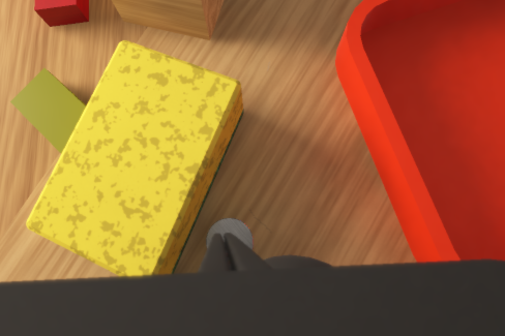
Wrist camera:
**Question:** Can you see if the sponge at (140, 162) is left of the fingertips?
a: No
b: Yes
**Answer:** b

**Question:** tool tip to the block at (50, 108), distance please
a: 12.5 cm
b: 25.6 cm
**Answer:** a

**Question:** How far must I push the gripper forward so the fingertips line up with the sponge at (140, 162)?
a: 20.0 cm
b: 42.6 cm
c: 4.4 cm
d: 9.4 cm
**Answer:** c

